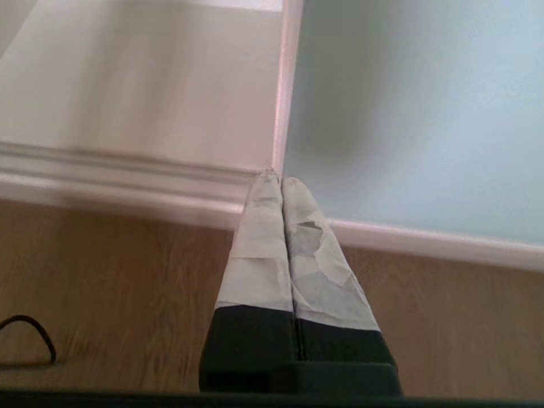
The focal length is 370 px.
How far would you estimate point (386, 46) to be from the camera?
33.8 cm

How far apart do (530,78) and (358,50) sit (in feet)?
0.539

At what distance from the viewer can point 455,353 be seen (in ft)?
2.153

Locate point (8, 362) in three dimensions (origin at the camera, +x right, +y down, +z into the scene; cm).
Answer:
(-45.3, 27.4, 59.2)

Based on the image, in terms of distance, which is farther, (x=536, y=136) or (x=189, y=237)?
(x=189, y=237)

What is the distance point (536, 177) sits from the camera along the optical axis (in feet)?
1.625

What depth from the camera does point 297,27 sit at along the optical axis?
32.4 cm

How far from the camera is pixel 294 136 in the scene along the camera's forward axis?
1.509 feet

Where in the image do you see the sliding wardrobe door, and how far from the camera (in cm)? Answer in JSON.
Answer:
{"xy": [446, 113], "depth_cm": 40.5}

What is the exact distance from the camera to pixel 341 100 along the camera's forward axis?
0.399 m

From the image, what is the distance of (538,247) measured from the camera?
0.674 m

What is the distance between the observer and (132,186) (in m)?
0.679

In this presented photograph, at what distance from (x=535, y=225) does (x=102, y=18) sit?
992 mm

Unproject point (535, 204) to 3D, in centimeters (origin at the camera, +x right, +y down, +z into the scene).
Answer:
(38.0, 0.1, 55.2)

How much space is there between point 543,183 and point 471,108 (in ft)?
0.650

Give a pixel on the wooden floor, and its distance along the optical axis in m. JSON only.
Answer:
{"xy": [106, 272], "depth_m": 0.671}

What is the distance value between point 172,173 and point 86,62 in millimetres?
362

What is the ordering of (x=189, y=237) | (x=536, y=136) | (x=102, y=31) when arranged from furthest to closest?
(x=102, y=31)
(x=189, y=237)
(x=536, y=136)

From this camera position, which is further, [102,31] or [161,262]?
[102,31]
